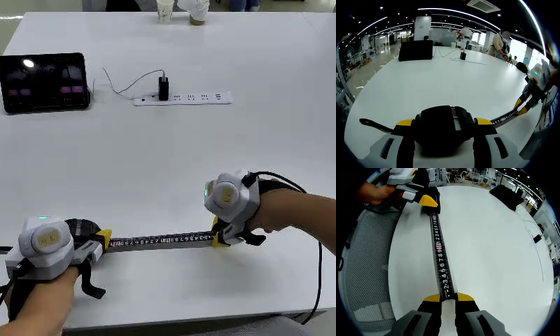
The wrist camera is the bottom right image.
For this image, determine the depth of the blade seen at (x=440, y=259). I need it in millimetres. 126 millimetres
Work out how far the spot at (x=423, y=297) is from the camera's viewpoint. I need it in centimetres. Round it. 13 centimetres
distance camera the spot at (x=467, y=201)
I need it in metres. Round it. 0.23 metres
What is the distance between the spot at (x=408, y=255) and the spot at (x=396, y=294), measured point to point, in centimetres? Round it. 10 centimetres
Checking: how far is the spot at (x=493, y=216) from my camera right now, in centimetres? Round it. 20 centimetres
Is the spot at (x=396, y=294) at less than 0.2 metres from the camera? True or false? true
